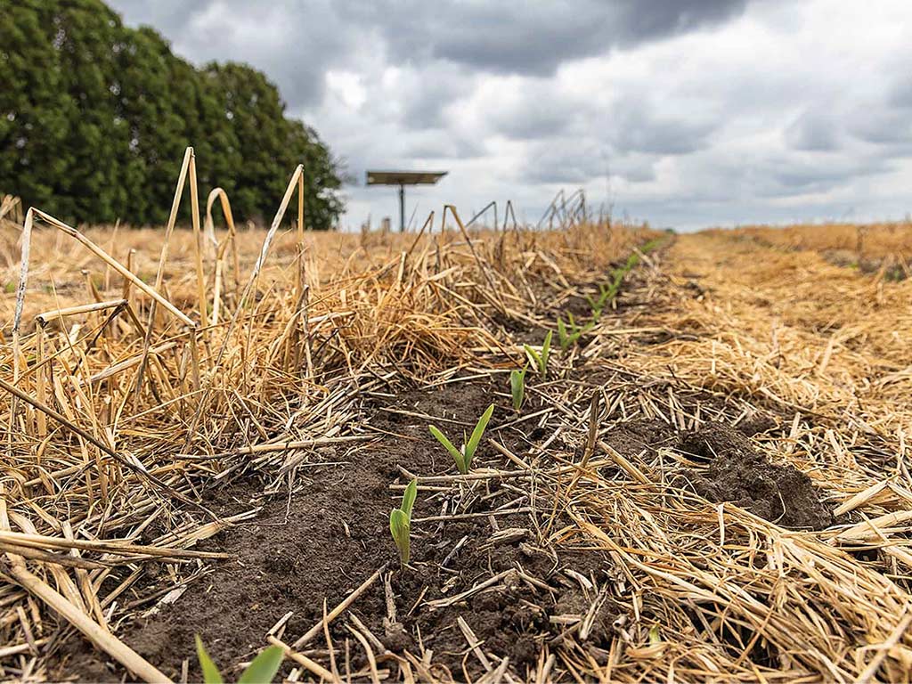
### Measure the young plant sprout at (x=403, y=522) to pixel (x=373, y=554), straight line. Use centimeters. Format: JSON
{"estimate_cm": 5.2}

### What distance separates pixel (x=631, y=565) from the seedling leaf at (x=477, y=435) (centimeters)? Format: JSON
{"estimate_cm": 14.1}

### How far away does the seedling leaf at (x=477, y=435) sit from the point where this was shot (centimeters)? Format: JSON
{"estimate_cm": 64.4}

### Which has the larger depth value, pixel (x=782, y=557) or pixel (x=278, y=451)? Format: JSON
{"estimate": "pixel (x=278, y=451)"}

